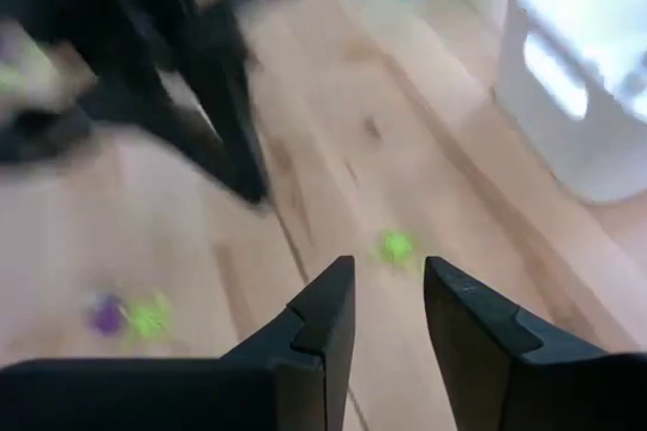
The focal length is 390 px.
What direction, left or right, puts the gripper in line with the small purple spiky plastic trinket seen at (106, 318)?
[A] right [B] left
B
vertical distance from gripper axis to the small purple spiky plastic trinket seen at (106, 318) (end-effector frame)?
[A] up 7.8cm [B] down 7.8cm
B
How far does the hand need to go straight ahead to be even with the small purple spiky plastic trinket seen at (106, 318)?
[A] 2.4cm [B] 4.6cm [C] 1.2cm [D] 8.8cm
D
